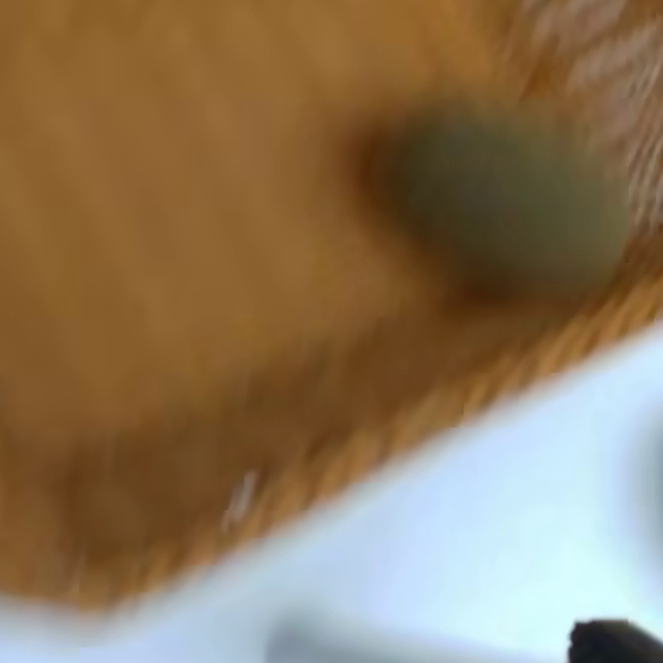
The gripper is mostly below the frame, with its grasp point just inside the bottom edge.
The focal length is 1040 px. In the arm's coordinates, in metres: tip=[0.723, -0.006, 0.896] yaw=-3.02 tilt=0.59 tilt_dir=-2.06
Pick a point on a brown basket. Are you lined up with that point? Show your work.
Brown basket: pixel (60, 227)
Going straight down, the gripper lands at: (8, 572)
Offset right in the image: about 0.030 m
Offset up in the image: about 0.103 m
Image right, in the arm's axes = (cos(yaw), sin(yaw)) = (cos(-3.02), sin(-3.02)) = (-0.993, -0.121)
Image up, in the arm's axes = (-sin(yaw), cos(yaw)) = (0.121, -0.993)
Move = offset right * image right + offset up * image up = 0.030 * (-0.993, -0.121) + 0.103 * (0.121, -0.993) = (-0.017, -0.106) m
Target = tip + move = (0.723, -0.006) + (-0.017, -0.106) = (0.706, -0.112) m
Distance to move = sqrt((-0.017)^2 + (-0.106)^2) = 0.107 m
Lined up (within 0.02 m)? 0.107 >= 0.02, so no
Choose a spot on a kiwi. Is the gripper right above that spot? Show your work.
Kiwi: pixel (526, 212)
Going straight down, the gripper lands at: (8, 572)
Offset right in the image: about 0.187 m
Offset up in the image: about 0.113 m
Image right, in the arm's axes = (cos(yaw), sin(yaw)) = (cos(-3.02), sin(-3.02)) = (-0.993, -0.121)
Image up, in the arm's axes = (-sin(yaw), cos(yaw)) = (0.121, -0.993)
Move = offset right * image right + offset up * image up = 0.187 * (-0.993, -0.121) + 0.113 * (0.121, -0.993) = (-0.172, -0.135) m
Target = tip + move = (0.723, -0.006) + (-0.172, -0.135) = (0.551, -0.141) m
Distance to move = sqrt((-0.172)^2 + (-0.135)^2) = 0.219 m
Lined up (within 0.02 m)? 0.219 >= 0.02, so no
